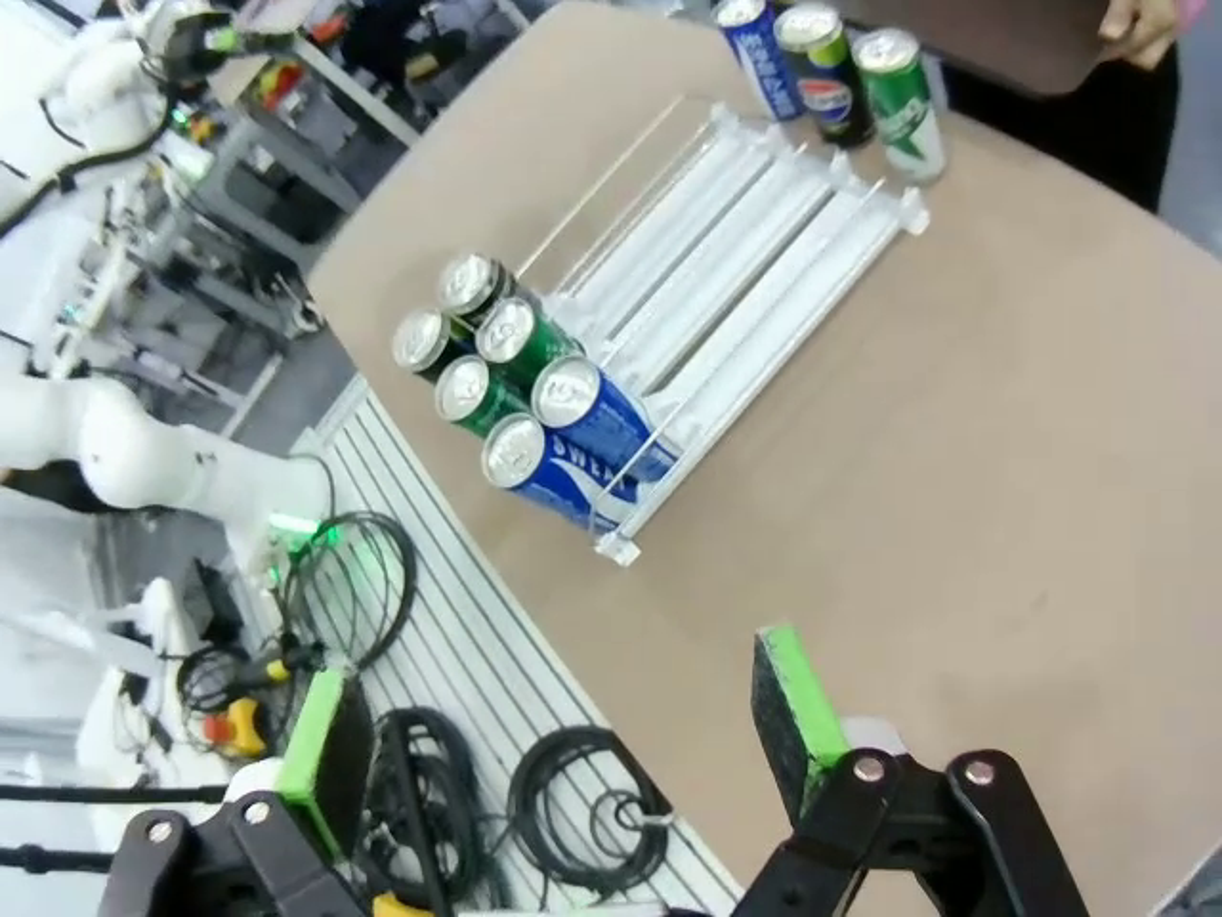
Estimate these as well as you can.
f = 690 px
- Reading the photo as a north-up map, which of the blue aluminium can at (531, 463) or the black can at (812, 37) would you reach first when walking in from its northern edge?
- The black can.
- To make space for a caption beside the blue aluminium can at (531, 463), away from the black can at (812, 37), should the image be padded on the right or left edge?
- Left.
